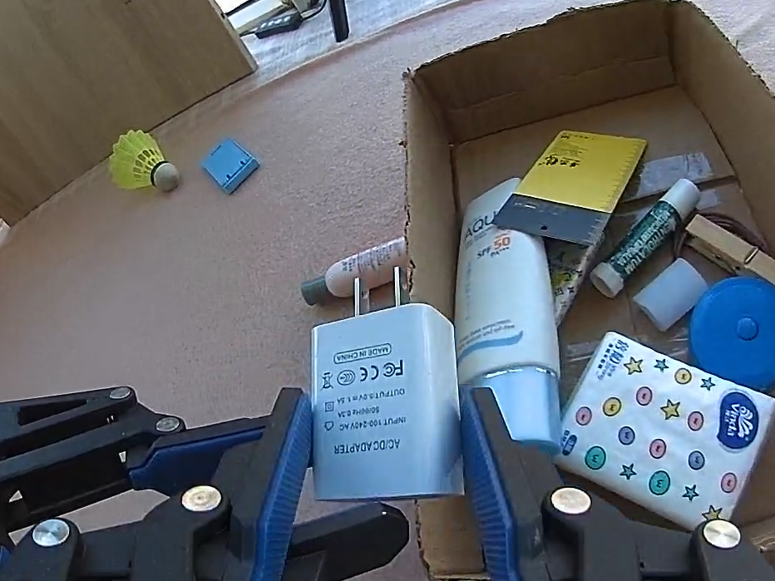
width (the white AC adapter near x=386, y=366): 3.5 cm
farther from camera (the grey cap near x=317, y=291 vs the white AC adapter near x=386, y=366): the grey cap
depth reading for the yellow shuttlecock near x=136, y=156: 45.8 cm
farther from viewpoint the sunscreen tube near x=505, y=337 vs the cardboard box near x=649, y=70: the cardboard box
